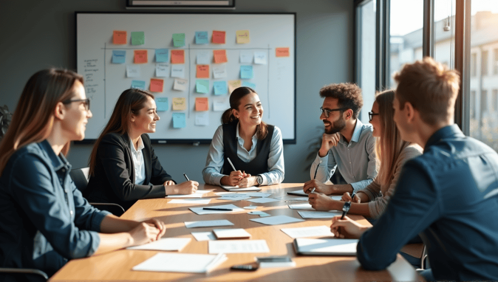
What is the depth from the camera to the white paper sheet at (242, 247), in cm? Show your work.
Edges: (208, 247), (267, 245)
Actual size parallel to the image plane: about 19.2 cm
Size in the image = sqrt((267 - 208)^2 + (247 - 245)^2) = 59 px
Focal length: about 420 px
Depth = focal length * actual size / size in the image = 420 * 19.2 / 59 = 136.7 cm
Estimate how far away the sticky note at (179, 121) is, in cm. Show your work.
Edges: (178, 112), (178, 128)
Actual size parallel to the image plane: about 16.7 cm
Size in the image = 128 - 112 = 16 px
Depth = focal length * actual size / size in the image = 420 * 16.7 / 16 = 438.4 cm
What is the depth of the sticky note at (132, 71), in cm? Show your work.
Edges: (126, 71), (140, 71)
Actual size parallel to the image plane: about 15.1 cm
Size in the image = 140 - 126 = 14 px
Depth = focal length * actual size / size in the image = 420 * 15.1 / 14 = 453.0 cm
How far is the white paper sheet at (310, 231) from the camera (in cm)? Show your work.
Edges: (282, 231), (330, 229)
Actual size parallel to the image plane: about 17.6 cm
Size in the image = sqrt((330 - 282)^2 + (231 - 229)^2) = 48 px
Depth = focal length * actual size / size in the image = 420 * 17.6 / 48 = 154.0 cm
